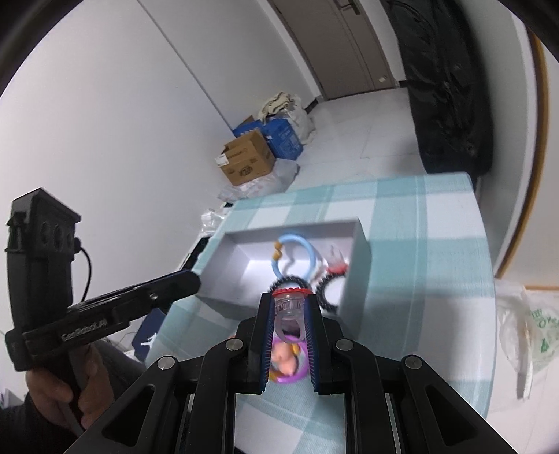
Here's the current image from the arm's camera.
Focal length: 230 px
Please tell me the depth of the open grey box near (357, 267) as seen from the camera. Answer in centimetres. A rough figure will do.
Roughly 18 cm from the viewpoint.
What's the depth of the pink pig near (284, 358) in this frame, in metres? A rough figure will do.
It's 0.18 m away.
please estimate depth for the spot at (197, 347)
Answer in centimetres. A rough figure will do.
Close to 26 cm.
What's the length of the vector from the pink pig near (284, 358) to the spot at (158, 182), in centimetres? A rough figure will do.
They're about 111 cm apart.
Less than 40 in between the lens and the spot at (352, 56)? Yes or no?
no
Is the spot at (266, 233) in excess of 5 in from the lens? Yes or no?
yes
